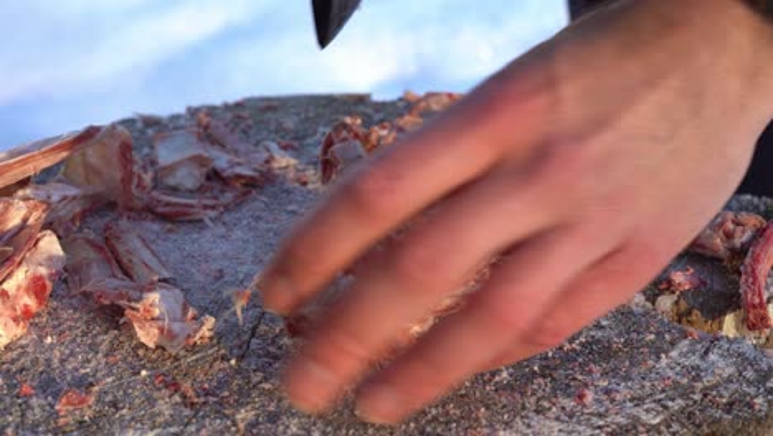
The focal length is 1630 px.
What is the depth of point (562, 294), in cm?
40.7
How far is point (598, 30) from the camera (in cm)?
41.9
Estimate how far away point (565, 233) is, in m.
0.394
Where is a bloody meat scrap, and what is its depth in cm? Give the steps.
Location: (132, 296)
Edges: (65, 243), (202, 341)
Size in the image = √((202 - 65)² + (341 - 243)²) = 168 px
Physical size ≈ 5.5 cm
Depth = focal length · physical size / size in the image = 1630 · 5.5 / 168 = 53.4 cm
